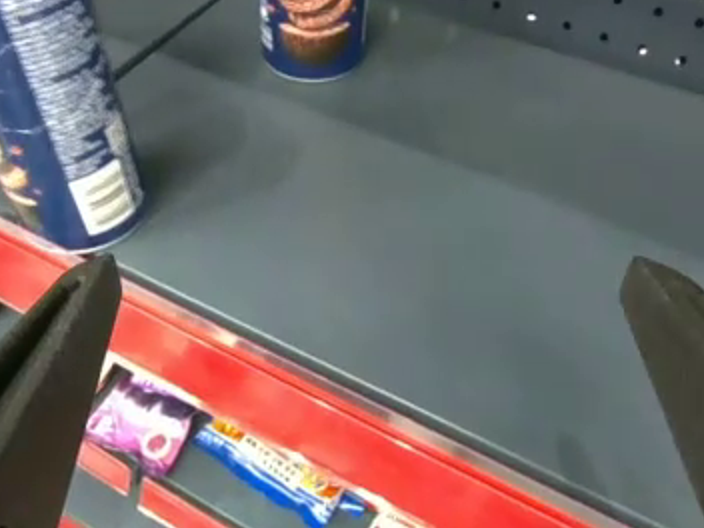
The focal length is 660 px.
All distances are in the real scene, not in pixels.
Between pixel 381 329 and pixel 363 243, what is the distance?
52 mm

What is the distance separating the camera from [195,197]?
1.142ft

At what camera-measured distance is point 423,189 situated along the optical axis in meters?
0.359

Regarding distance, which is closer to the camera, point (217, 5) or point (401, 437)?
point (401, 437)

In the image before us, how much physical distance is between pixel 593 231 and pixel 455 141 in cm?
9.3

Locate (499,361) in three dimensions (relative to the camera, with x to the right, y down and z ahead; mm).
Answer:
(64, 43, 291)

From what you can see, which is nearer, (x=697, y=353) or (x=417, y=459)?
(x=697, y=353)

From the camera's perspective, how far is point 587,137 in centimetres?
39.3

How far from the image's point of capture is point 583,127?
0.400 m

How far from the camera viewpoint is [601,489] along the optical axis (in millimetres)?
256

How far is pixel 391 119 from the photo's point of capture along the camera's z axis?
1.300 feet

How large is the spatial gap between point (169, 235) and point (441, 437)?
0.166 meters

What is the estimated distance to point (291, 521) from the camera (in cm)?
64.2

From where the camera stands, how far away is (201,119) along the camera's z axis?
392 millimetres

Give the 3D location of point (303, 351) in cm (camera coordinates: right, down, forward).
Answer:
(-2.2, 3.8, 28.9)

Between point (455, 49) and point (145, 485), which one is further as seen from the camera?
point (145, 485)

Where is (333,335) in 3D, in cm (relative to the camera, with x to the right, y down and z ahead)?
(-0.9, 3.2, 29.5)

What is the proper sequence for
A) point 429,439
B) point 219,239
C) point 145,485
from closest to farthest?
point 429,439 < point 219,239 < point 145,485

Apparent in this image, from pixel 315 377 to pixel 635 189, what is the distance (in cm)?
20.9

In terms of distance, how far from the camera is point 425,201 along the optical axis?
353mm

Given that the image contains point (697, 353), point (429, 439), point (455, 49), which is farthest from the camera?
point (455, 49)

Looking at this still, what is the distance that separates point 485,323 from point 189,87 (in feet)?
0.780

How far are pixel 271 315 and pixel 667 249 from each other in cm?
19.9
